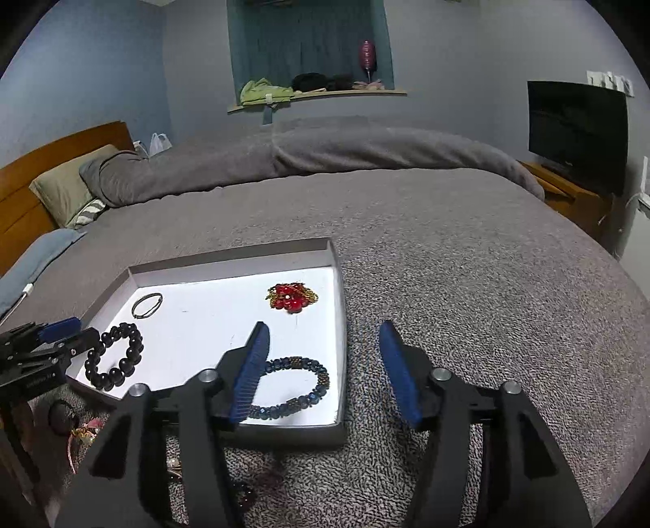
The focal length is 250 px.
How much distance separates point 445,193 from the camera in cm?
43.5

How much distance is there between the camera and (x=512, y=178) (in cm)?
53.5

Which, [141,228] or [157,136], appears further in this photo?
[157,136]

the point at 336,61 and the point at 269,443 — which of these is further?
the point at 336,61

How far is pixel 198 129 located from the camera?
1.958 m

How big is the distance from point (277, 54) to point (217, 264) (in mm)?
2871

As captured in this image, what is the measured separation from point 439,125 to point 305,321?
237.6cm

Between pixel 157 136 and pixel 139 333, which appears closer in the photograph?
pixel 139 333

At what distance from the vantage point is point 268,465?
0.109 metres

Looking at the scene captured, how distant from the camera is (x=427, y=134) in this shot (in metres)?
0.601

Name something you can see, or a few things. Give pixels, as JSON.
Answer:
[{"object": "blue bracelet", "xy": [300, 402]}]

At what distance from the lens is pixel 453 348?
15.7 cm

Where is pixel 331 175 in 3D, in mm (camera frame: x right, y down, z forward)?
(24, -235, 618)

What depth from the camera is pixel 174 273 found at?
280mm

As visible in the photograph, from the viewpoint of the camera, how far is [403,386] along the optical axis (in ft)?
0.248

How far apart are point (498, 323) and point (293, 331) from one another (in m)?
0.171

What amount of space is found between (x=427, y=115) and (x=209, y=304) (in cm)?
235.5

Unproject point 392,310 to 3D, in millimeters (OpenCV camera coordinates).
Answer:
(60, 37, 204)
